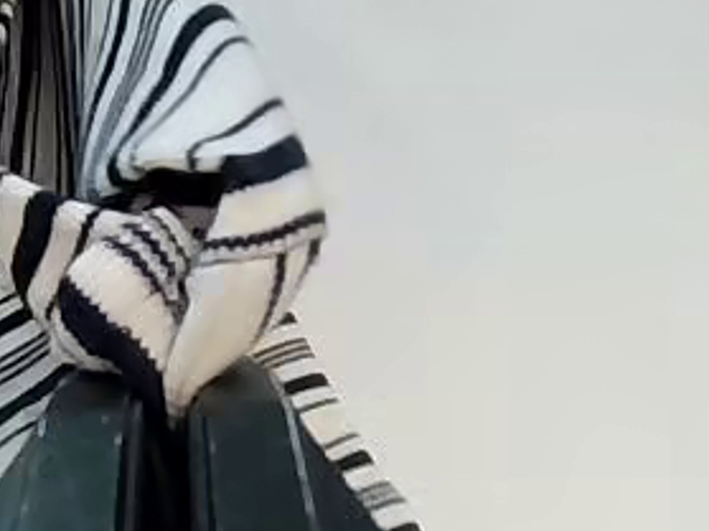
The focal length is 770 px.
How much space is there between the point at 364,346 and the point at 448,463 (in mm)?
33

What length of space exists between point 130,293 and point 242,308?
1.2cm

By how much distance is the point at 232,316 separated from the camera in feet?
0.257

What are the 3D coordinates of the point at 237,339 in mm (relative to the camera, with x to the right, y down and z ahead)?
(-12, 8, 78)

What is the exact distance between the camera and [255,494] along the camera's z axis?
6.5 cm

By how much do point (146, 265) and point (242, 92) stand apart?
0.093 feet

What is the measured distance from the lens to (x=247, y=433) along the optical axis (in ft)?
0.228

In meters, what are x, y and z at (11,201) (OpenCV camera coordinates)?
(-0.042, -0.008, 0.089)

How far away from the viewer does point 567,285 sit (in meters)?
0.217

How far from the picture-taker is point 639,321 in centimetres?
21.4

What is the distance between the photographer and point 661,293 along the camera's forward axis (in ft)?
0.727

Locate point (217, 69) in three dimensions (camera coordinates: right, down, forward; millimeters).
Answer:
(-18, -25, 99)

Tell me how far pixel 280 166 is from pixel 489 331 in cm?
12.4

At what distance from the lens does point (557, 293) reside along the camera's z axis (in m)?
0.214

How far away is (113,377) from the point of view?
7.4 cm

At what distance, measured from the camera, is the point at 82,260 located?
7.8 cm
